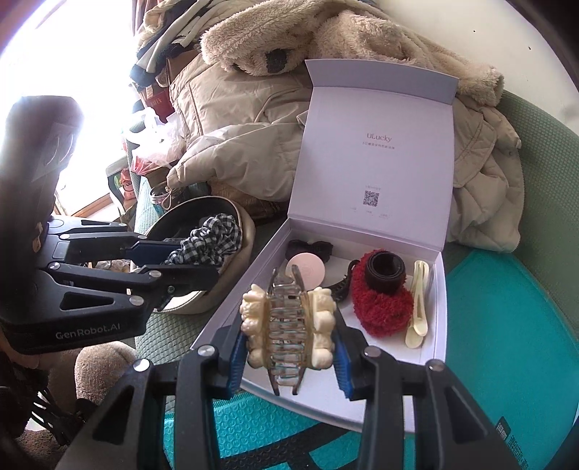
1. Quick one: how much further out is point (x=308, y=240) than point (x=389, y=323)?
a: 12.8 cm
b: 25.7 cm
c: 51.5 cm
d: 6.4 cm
a
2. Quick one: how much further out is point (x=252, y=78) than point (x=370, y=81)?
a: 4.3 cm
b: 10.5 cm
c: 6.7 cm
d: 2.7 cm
c
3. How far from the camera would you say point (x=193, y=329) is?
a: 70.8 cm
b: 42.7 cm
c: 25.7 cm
c
